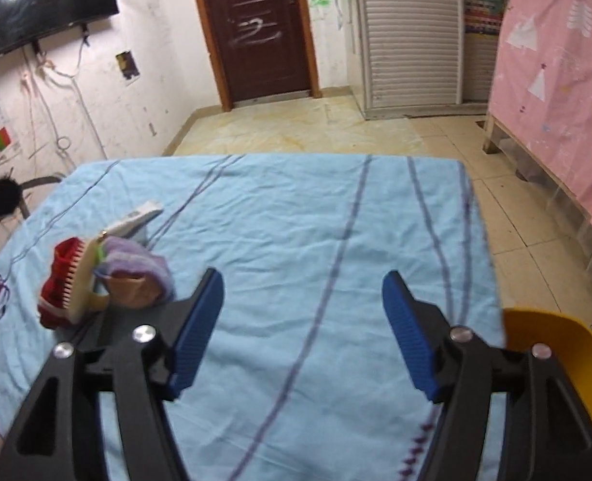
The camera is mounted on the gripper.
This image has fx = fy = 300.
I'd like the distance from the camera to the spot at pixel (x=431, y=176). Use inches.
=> Roughly 9.9 inches from the viewpoint.
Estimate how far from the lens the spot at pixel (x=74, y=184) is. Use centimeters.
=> The depth is 36.6 centimeters.
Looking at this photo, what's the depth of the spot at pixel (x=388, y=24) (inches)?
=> I'd say 56.3 inches.
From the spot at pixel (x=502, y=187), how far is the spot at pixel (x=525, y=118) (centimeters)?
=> That's roughly 39.0 centimeters.
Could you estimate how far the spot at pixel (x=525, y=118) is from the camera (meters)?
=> Approximately 1.014 meters.
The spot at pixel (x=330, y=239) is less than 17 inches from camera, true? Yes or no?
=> Yes
